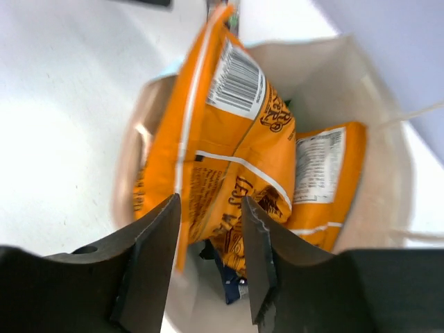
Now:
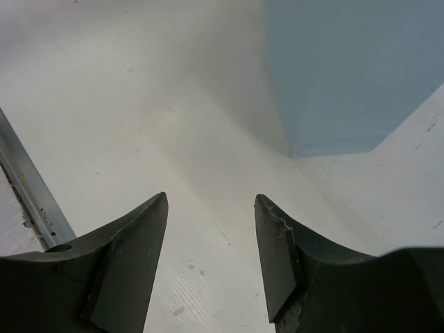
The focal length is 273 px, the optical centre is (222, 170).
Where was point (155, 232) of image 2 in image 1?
on the gripper
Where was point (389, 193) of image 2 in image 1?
hidden
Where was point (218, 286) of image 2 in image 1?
out of view
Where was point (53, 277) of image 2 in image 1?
on the gripper
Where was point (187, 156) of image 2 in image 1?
hidden
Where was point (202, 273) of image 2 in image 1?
out of view
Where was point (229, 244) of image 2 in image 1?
out of view
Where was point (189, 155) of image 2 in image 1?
hidden
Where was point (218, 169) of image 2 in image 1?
hidden
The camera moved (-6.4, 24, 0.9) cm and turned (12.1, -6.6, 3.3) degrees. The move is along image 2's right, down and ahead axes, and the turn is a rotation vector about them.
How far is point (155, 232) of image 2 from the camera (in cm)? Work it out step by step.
Match in image 1: it moves with the camera, so can't triangulate
Depth by eye ≈ 12.4 cm
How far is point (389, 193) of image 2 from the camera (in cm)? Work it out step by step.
Match in image 1: hidden, so can't triangulate
Depth by eye ≈ 34.7 cm
